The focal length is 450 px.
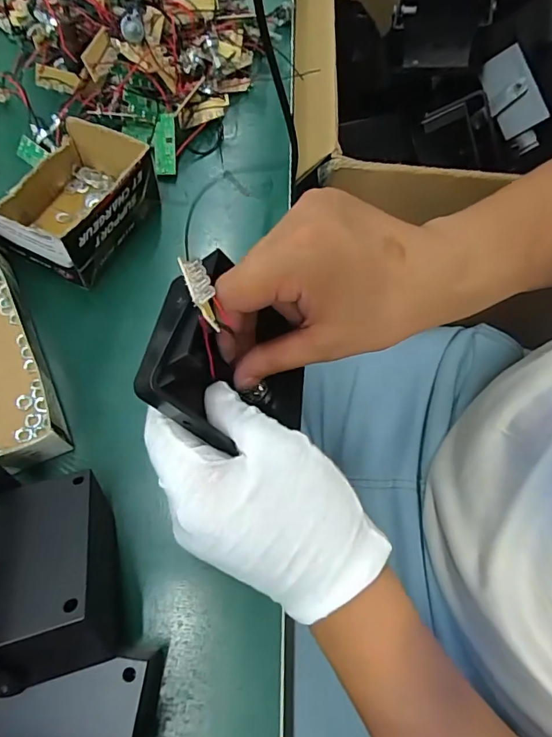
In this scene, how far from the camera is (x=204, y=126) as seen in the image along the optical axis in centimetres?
40.1

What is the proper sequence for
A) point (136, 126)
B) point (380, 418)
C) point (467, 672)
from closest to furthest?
point (467, 672)
point (136, 126)
point (380, 418)

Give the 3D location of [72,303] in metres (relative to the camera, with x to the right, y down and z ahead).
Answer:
(-0.148, -0.047, 0.324)

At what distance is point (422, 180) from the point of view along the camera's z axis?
401 millimetres

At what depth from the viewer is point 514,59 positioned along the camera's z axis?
1.431 ft

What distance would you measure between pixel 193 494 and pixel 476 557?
198mm

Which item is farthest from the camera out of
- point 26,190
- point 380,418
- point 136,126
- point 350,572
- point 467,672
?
point 380,418

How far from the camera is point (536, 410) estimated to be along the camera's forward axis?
1.003 ft

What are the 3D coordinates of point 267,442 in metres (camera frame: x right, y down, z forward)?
(-0.005, 0.036, 0.218)

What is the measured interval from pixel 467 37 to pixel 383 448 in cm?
40.9

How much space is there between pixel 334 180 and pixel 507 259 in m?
0.200

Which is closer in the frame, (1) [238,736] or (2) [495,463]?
(1) [238,736]

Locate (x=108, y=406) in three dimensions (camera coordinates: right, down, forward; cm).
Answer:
(-11.2, 2.5, 29.5)

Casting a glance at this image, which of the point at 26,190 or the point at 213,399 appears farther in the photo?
the point at 26,190

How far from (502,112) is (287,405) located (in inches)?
14.92

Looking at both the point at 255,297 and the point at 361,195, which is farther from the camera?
the point at 361,195

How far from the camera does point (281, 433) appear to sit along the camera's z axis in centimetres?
22.1

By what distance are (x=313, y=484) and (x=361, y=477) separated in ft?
0.763

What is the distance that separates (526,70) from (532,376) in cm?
31.1

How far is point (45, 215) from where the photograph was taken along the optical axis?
13.64 inches

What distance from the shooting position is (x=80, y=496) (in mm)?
230

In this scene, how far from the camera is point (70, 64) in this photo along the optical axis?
1.144ft

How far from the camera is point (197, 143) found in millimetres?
395
